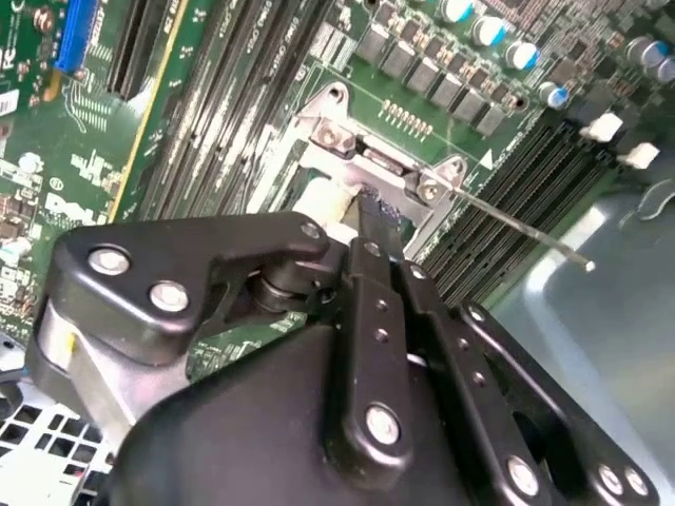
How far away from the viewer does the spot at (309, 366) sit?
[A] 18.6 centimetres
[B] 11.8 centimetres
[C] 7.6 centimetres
C
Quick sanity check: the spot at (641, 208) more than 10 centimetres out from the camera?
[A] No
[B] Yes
B
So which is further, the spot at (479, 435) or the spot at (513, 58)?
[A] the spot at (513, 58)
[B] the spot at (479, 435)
A
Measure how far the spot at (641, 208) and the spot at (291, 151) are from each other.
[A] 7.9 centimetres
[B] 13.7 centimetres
B
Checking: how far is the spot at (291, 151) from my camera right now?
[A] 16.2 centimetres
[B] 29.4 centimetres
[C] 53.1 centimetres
A
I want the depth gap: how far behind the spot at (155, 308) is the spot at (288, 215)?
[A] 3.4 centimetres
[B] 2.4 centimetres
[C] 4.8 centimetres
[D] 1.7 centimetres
C
